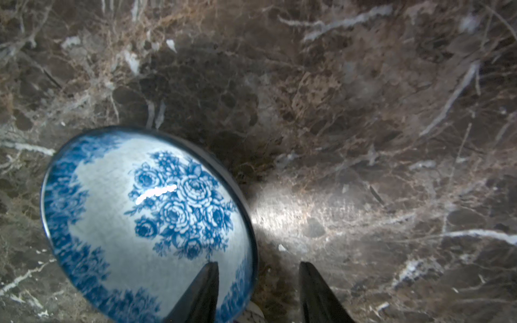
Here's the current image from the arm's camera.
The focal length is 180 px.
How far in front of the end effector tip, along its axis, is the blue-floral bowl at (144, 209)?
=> Approximately 1.7 inches.
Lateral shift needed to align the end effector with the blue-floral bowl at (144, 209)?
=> Left by 3.3 inches.
